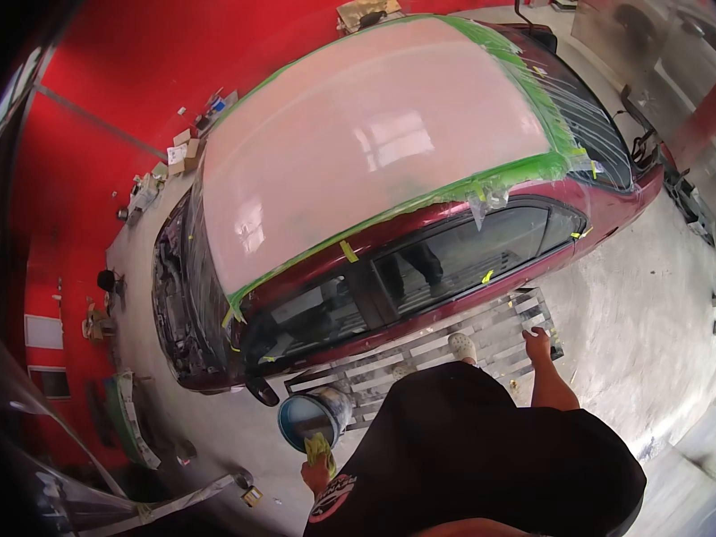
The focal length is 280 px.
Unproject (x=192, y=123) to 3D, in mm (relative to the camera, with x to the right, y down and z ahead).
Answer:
(-2626, -2225, 3273)

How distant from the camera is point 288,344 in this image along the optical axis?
5.452ft

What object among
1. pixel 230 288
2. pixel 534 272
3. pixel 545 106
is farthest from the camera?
pixel 230 288

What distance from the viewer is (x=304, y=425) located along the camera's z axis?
1.243 metres

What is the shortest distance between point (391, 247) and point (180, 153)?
174.53 inches

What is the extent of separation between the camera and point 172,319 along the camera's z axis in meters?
2.089

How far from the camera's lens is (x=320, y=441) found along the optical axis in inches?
25.37

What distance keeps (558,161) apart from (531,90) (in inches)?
12.75

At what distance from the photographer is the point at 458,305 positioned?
1.335m

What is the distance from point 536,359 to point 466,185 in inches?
20.08

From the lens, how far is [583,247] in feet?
3.238

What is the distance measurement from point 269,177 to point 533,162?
985 millimetres

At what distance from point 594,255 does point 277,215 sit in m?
2.463

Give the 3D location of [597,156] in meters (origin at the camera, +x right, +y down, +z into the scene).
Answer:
(0.936, -0.464, 0.719)

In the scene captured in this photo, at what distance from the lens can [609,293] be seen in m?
1.655

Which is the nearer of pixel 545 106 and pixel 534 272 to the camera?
pixel 545 106

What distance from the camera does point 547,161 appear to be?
0.664 meters

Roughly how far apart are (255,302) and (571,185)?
1209mm

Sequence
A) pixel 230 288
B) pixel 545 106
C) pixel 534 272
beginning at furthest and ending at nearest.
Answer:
pixel 230 288 → pixel 534 272 → pixel 545 106

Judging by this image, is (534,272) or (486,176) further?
(534,272)

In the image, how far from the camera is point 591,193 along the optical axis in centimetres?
74.4

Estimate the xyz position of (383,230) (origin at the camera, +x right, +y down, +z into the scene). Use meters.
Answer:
(0.074, -0.112, 0.800)
